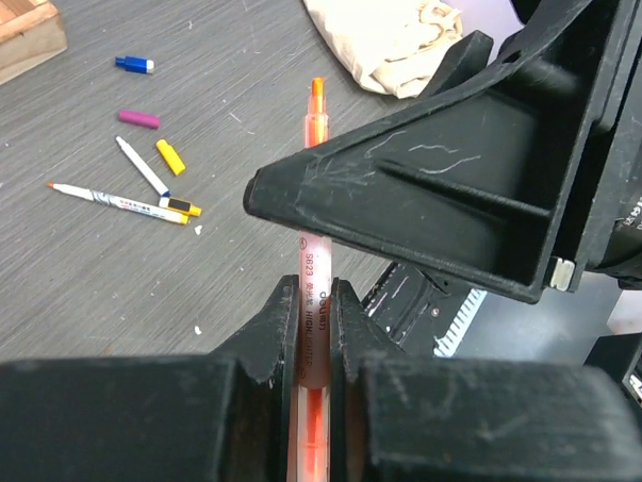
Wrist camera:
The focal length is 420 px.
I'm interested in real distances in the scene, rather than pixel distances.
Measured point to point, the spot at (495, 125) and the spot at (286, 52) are 51.1 cm apart.
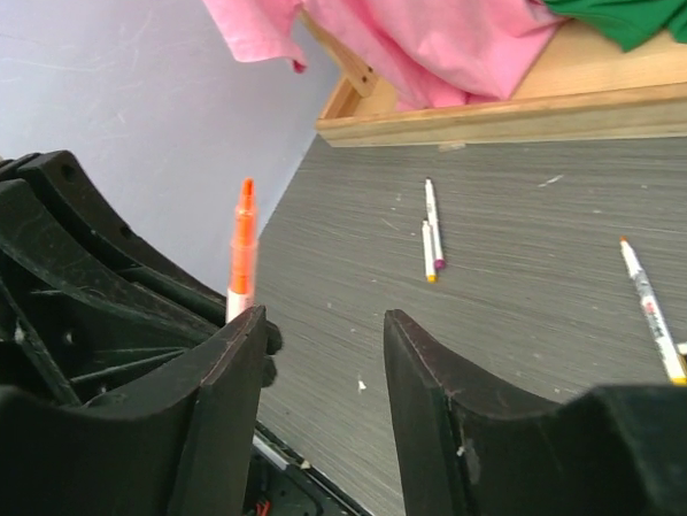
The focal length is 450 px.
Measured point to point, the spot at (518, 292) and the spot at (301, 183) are 41.8 cm apart.
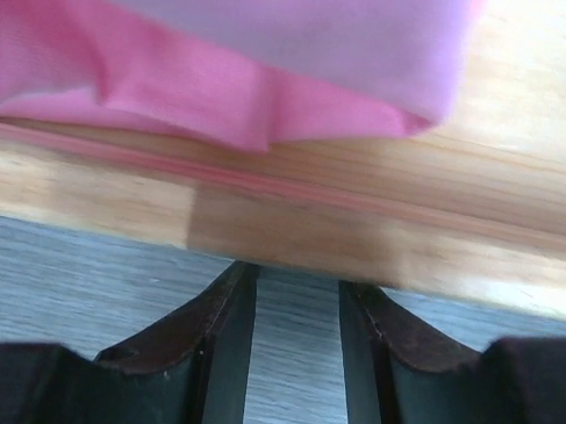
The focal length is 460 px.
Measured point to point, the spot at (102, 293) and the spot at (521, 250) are 12.5 cm apart.
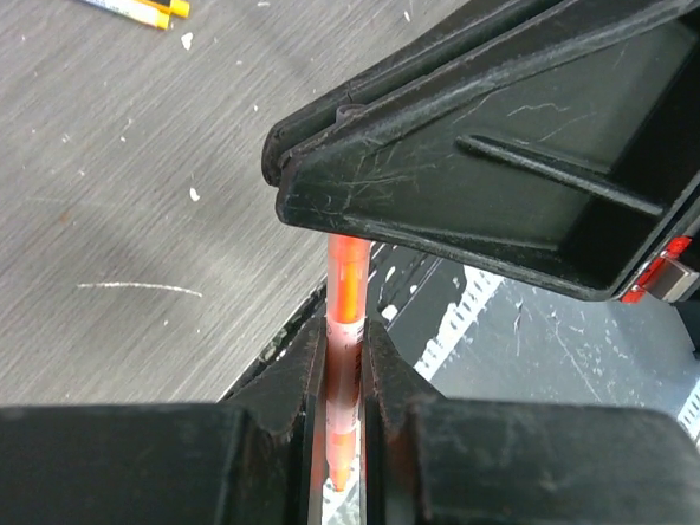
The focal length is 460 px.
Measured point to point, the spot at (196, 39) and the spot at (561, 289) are 31.3 cm apart.
